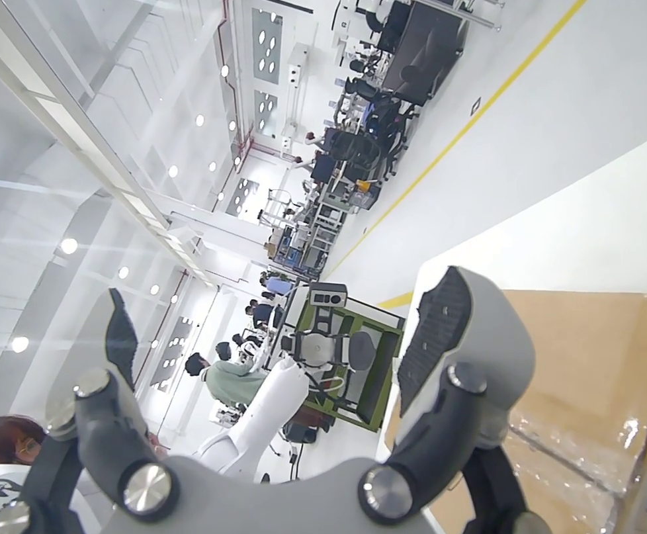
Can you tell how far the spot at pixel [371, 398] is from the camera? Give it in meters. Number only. 2.06
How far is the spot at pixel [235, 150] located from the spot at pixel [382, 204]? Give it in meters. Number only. 3.48
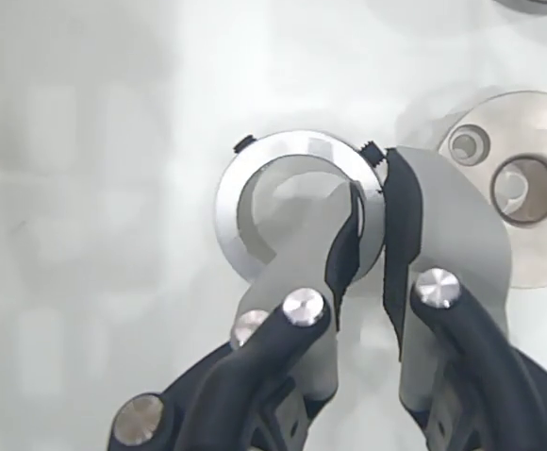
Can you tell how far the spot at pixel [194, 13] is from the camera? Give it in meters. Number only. 0.15
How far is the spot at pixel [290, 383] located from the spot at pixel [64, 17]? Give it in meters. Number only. 0.14
